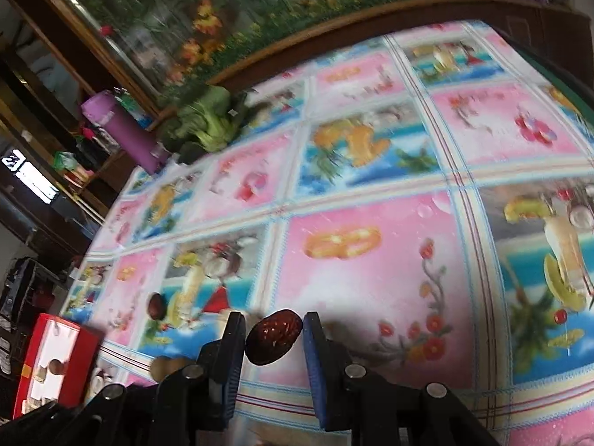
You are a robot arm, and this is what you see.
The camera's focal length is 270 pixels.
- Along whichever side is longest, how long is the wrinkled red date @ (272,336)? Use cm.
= 2.9
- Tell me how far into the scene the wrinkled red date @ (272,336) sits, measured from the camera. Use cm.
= 11.0
